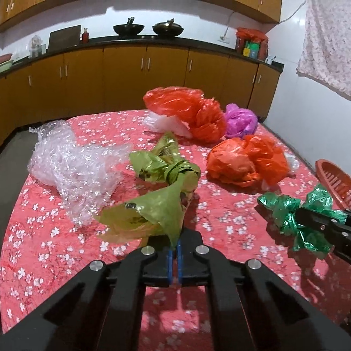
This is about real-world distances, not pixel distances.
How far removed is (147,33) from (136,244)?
79.15 inches

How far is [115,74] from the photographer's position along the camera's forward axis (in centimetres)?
120.7

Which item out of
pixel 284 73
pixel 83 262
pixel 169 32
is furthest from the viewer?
pixel 284 73

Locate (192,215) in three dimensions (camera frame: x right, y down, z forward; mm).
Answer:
(19, 44, 181)

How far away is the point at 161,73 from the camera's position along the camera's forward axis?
1.302 metres

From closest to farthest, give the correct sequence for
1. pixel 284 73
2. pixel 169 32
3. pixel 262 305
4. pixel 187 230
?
pixel 262 305 < pixel 187 230 < pixel 169 32 < pixel 284 73

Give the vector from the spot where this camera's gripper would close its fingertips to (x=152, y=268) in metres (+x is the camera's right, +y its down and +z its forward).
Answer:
(-0.010, 0.009, -0.062)

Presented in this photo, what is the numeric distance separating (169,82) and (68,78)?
962 millimetres

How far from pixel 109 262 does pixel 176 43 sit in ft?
5.208

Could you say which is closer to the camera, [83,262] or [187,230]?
[187,230]

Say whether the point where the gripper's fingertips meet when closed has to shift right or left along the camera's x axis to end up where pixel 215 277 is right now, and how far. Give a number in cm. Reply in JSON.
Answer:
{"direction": "right", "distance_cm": 1.7}

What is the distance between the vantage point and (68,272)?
0.110 meters

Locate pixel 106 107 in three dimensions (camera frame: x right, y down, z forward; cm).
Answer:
(-65.7, -65.2, 140.0)

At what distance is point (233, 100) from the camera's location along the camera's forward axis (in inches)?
63.76

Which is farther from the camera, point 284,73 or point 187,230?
point 284,73

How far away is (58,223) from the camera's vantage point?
146mm

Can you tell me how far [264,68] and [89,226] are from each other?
204.1cm

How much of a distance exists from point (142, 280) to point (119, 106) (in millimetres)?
1626

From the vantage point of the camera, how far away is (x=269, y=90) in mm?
1568

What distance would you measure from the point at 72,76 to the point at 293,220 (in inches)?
66.79

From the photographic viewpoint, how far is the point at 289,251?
0.149 metres

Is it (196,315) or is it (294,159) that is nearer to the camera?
(196,315)

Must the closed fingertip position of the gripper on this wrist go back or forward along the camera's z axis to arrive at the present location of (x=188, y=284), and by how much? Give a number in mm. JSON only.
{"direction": "back", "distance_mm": 66}

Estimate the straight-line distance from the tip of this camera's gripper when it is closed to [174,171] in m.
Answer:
0.045

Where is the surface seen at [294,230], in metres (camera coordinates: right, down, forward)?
(0.128, 0.059, 0.137)

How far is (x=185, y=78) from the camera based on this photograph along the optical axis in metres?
1.374

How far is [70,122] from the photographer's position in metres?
0.330
